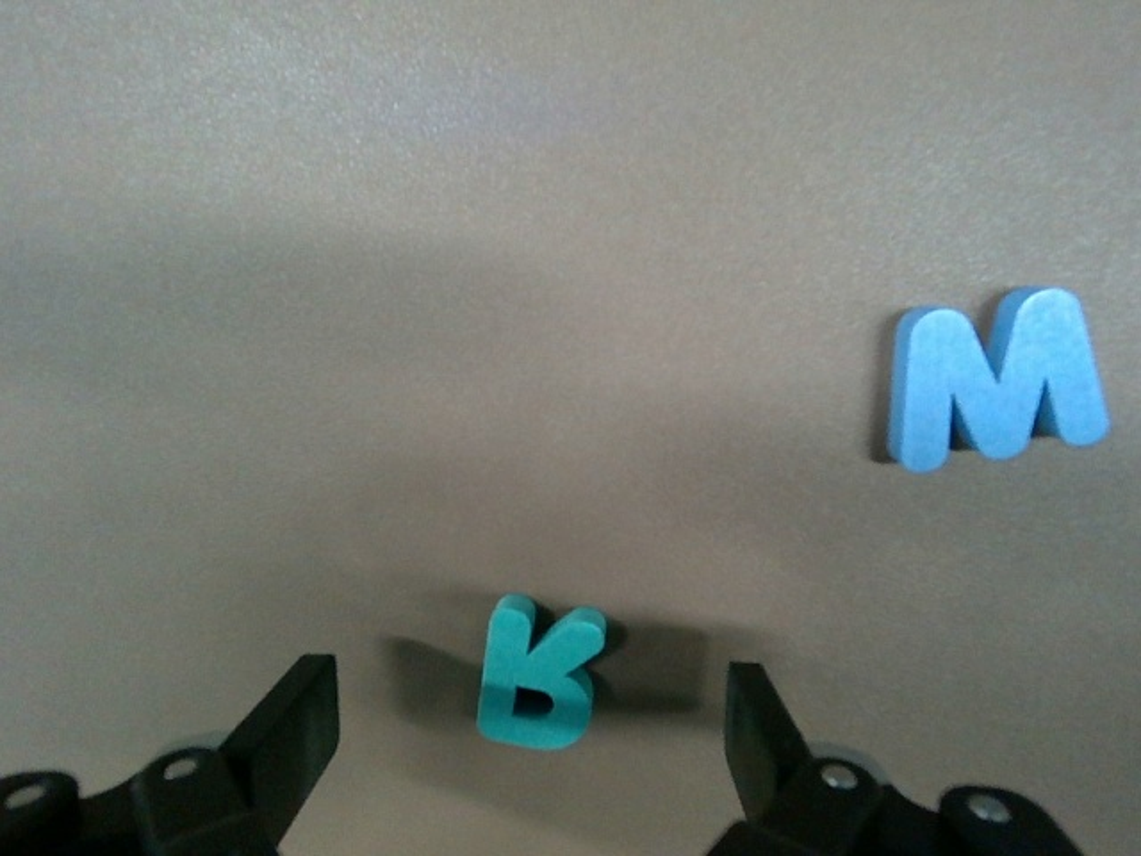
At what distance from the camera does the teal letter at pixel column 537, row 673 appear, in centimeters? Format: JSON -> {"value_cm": 15}
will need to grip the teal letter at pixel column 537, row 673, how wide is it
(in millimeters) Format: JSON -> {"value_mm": 24}
